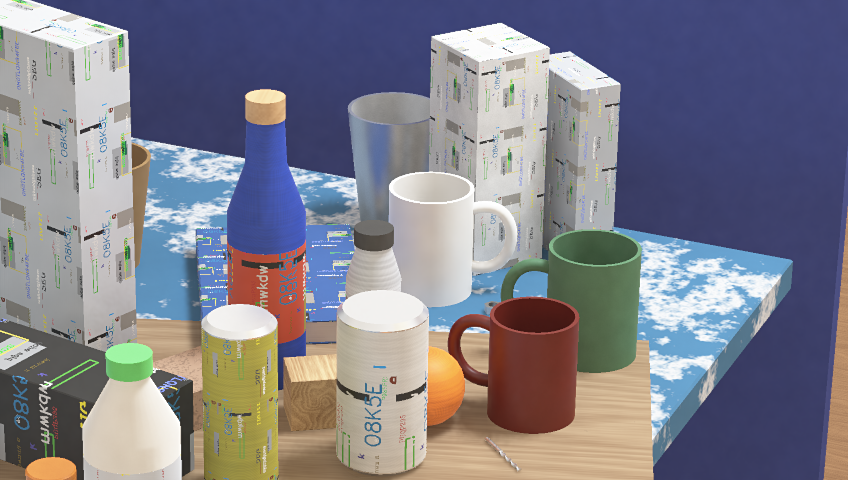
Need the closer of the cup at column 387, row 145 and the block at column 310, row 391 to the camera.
block
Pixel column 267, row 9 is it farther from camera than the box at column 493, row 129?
Yes
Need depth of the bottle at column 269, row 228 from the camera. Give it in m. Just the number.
1.97
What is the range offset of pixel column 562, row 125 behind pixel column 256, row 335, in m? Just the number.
0.40
